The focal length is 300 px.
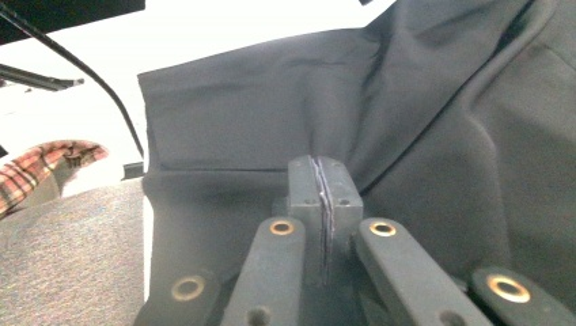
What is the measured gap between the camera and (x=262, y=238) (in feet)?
0.219

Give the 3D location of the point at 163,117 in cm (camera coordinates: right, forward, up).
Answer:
(-7.0, 16.7, 2.6)

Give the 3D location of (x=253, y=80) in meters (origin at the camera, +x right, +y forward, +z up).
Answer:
(-0.020, 0.173, 0.048)

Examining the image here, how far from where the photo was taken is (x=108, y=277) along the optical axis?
211 mm

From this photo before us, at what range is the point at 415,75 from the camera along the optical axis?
16.2 cm

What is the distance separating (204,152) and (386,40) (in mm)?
124

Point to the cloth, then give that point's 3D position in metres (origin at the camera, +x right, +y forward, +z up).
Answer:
[408,102], at (0.064, 0.156, 0.032)

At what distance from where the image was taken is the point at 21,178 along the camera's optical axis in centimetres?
25.7

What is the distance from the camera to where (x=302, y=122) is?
0.540ft

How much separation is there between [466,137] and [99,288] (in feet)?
0.817

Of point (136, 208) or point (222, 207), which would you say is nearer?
point (222, 207)

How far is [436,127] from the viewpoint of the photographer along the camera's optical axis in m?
0.149

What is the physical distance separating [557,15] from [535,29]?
0.018 metres

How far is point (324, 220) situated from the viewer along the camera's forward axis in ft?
0.265

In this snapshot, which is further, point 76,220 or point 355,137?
point 76,220

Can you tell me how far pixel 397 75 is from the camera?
16.4cm

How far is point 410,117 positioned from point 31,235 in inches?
11.17

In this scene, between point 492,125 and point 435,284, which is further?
point 492,125
